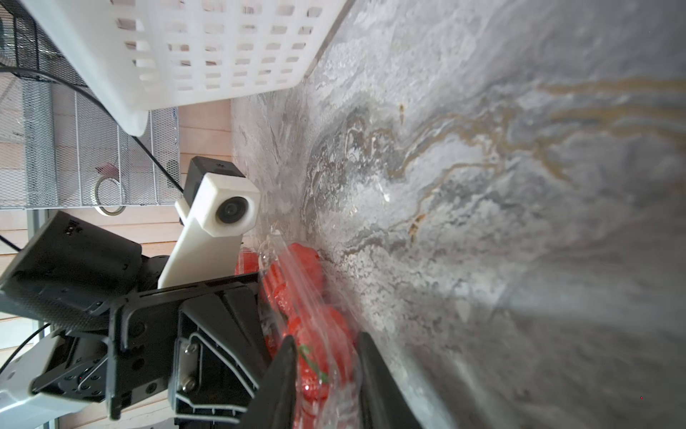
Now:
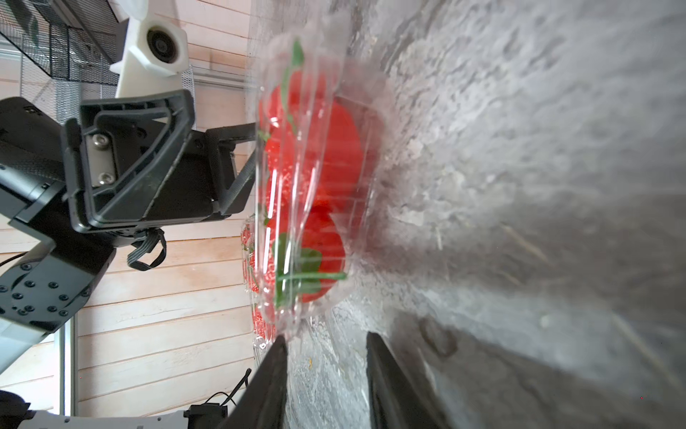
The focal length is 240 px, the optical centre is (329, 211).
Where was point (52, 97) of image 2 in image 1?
[20, 96]
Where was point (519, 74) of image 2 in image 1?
[440, 346]
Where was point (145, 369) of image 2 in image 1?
hidden
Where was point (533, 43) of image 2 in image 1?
[448, 336]
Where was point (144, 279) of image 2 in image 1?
hidden
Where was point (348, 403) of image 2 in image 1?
out of view
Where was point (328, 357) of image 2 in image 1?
hidden
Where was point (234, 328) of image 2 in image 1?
hidden
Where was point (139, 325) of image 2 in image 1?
hidden
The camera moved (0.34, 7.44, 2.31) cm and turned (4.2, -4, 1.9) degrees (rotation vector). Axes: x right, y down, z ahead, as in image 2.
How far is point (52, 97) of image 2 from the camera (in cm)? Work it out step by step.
In image 1: (20, 96)
Lens distortion: small, but non-square pixels can throw off triangulation
Depth by eye ≈ 54.6 cm
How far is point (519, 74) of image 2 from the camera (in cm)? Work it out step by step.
In image 1: (440, 346)
Lens distortion: small, but non-square pixels can throw off triangulation
Depth by eye ≈ 5.2 cm
